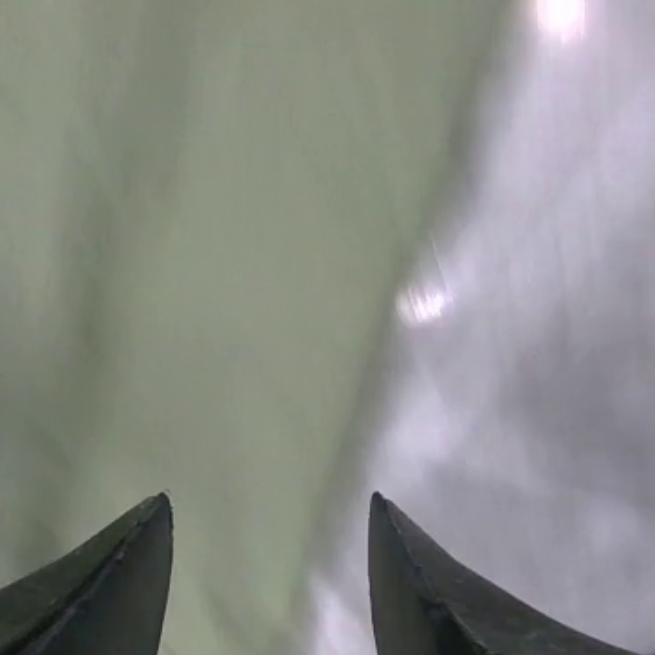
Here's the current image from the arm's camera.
[INFO] gripper advance needed to reach the fabric at pixel <147, 213> (centimeters): 12.3
[INFO] the fabric at pixel <147, 213> side relative to gripper (left/right): left
